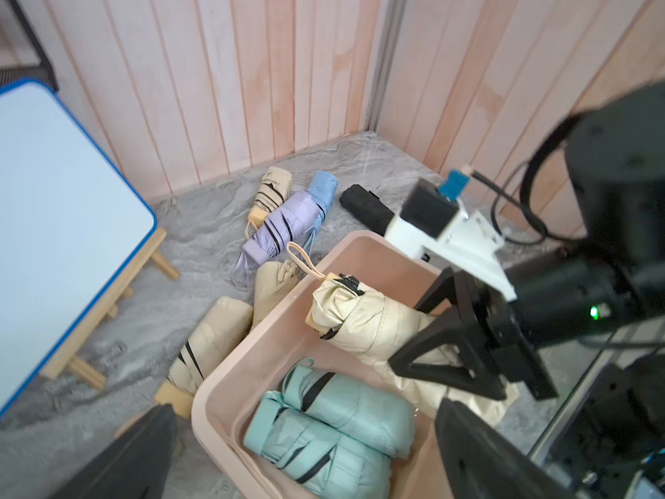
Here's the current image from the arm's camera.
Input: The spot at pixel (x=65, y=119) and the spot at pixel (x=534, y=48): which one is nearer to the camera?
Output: the spot at pixel (x=65, y=119)
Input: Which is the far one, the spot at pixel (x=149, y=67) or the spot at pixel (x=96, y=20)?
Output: the spot at pixel (x=149, y=67)
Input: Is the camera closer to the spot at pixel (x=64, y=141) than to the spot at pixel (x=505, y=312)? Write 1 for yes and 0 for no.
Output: 0
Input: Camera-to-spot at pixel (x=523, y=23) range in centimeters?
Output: 56 cm
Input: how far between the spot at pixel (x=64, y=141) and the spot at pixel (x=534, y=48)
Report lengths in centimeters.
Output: 77 cm
